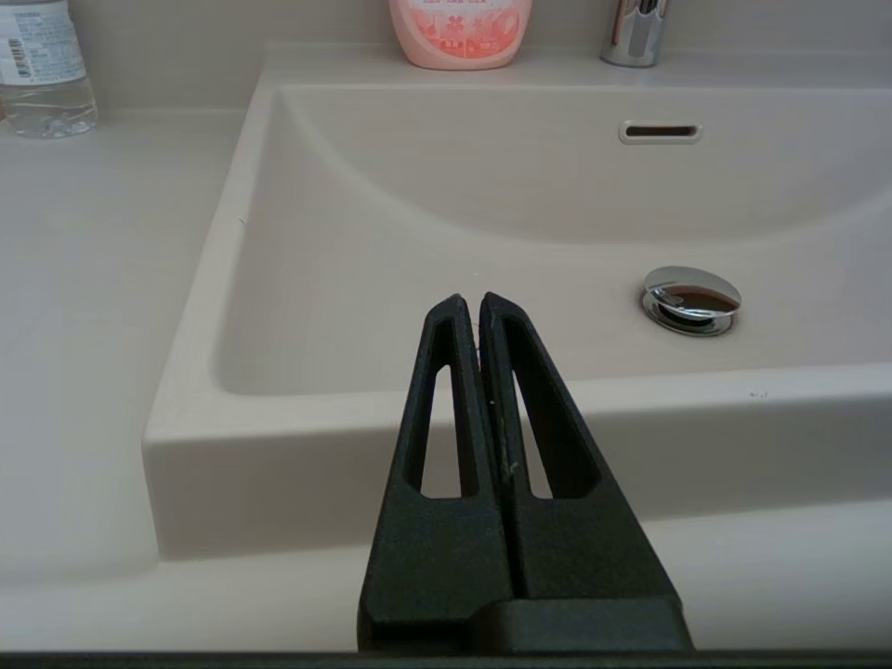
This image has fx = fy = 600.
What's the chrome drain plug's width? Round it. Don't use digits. six centimetres
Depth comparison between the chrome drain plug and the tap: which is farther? the tap
